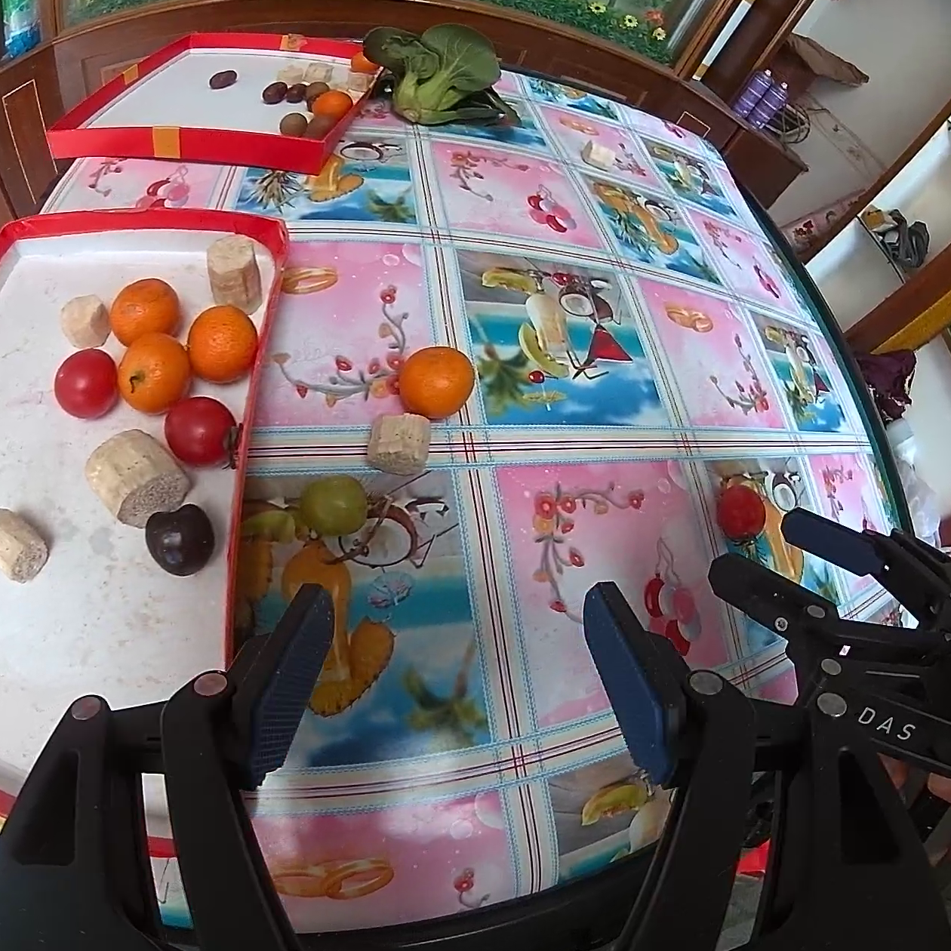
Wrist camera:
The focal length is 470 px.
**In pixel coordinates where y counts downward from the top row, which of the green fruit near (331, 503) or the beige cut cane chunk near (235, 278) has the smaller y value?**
the beige cut cane chunk

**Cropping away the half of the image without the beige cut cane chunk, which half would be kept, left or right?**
left

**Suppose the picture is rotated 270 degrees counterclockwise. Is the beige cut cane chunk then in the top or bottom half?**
top

